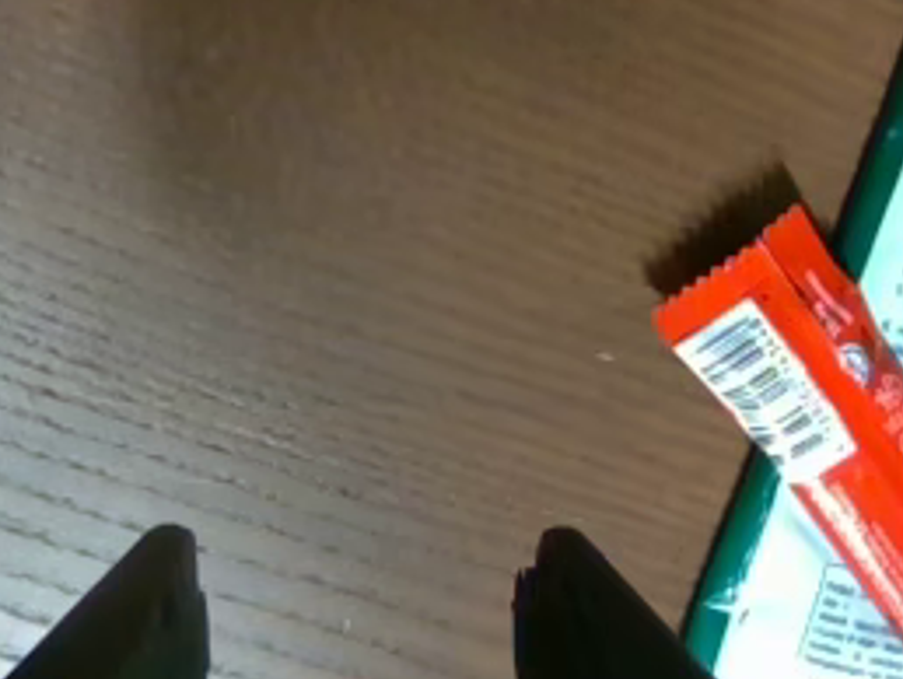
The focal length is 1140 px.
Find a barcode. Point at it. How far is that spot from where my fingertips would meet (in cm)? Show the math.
Where the fingertips would meet: pixel (340, 591), depth ≈ 9.5 cm
Barcode: pixel (736, 355), depth ≈ 19.2 cm
Ahead = object depth − fingertip depth = 19.2 − 9.5 = 9.7 cm
Right of the fingertips ≈ 6.6 cm
Down from the fingertips ≈ -0.6 cm
Straight-line distance = √(ahead² + right² + down²) = √(9.7² + 6.6² + (-0.6)²) = 11.7 cm
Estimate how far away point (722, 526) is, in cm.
21.7
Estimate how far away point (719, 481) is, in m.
0.215
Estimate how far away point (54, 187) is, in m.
0.186
